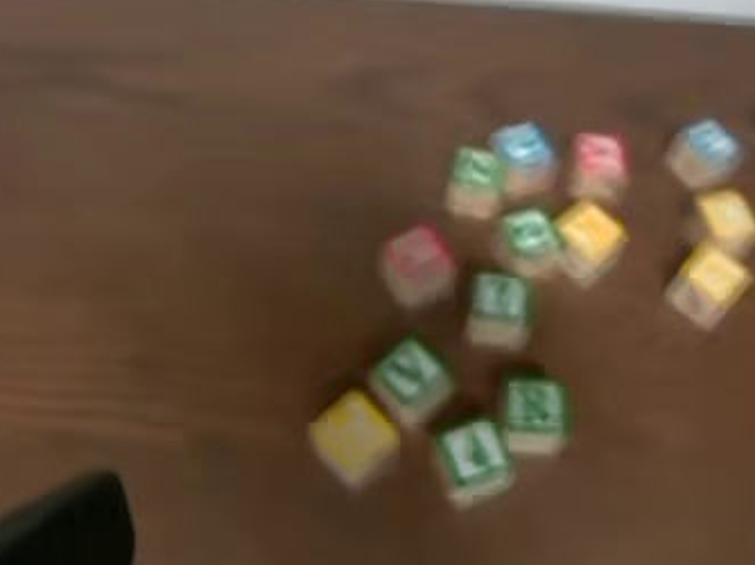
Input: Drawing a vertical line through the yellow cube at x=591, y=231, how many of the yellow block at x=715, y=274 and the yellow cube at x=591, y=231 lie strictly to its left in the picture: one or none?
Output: none
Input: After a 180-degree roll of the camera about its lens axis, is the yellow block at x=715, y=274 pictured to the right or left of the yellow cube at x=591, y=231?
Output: left
